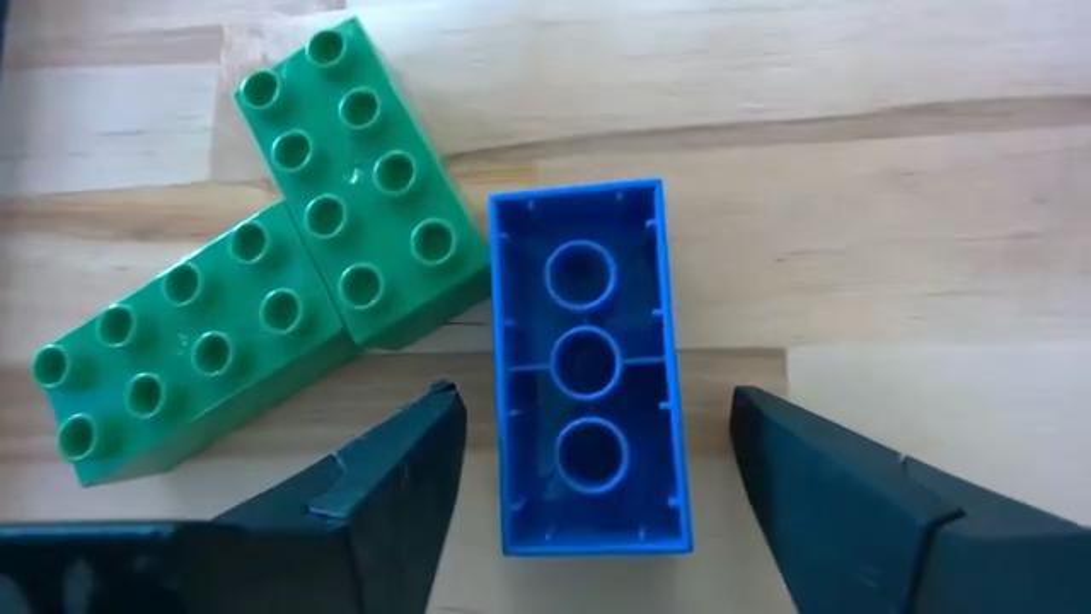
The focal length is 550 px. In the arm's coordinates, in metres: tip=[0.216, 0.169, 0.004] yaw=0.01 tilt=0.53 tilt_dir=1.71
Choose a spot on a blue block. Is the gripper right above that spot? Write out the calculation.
Blue block: at (588, 365)
Where the gripper would land: (601, 408)
Offset right in the picture ≈ -0.003 m
Offset up in the picture ≈ 0.007 m
Picture right, in the arm's axes = (cos(yaw), sin(yaw)) = (cos(0.01), sin(0.01)) = (1.000, 0.010)
Picture up, in the arm's axes = (-sin(yaw), cos(yaw)) = (-0.010, 1.000)
Move = offset right × picture right + offset up × picture up = -0.003 × (1.000, 0.010) + 0.007 × (-0.010, 1.000) = (-0.003, 0.007) m
Target = tip + move = (0.216, 0.169) + (-0.003, 0.007) = (0.213, 0.176) m
Length of the move = √((-0.003)² + 0.007²) = 0.008 m
Lined up (within 0.02 m)? 0.008 < 0.02, so yes
